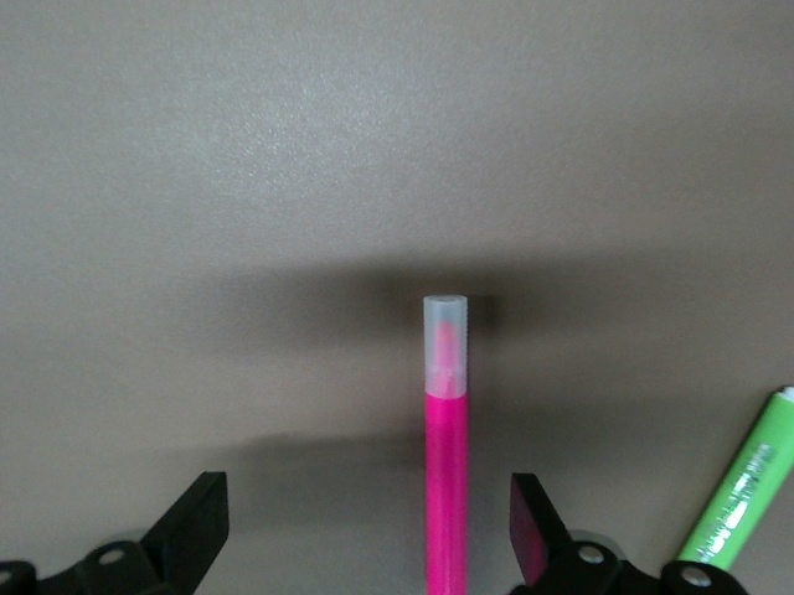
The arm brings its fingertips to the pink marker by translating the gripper 2.6 cm right, 0.0 cm up and 0.9 cm forward.
